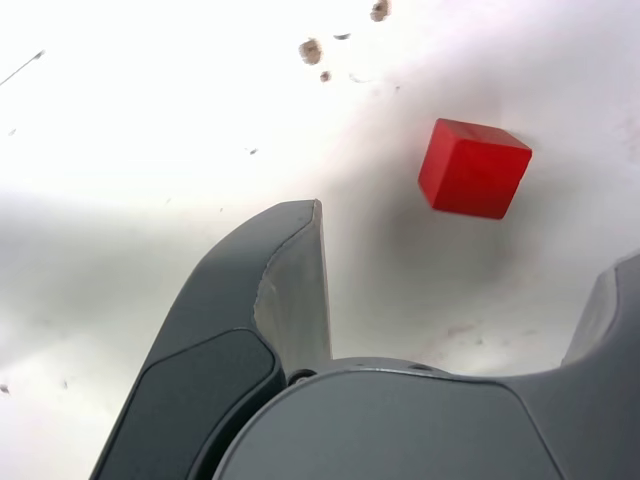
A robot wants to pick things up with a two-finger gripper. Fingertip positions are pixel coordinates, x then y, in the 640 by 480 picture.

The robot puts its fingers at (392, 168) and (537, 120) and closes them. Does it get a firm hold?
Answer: Yes

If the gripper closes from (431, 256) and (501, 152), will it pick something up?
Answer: No

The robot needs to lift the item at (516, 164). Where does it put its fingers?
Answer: [[437, 216], [516, 102]]

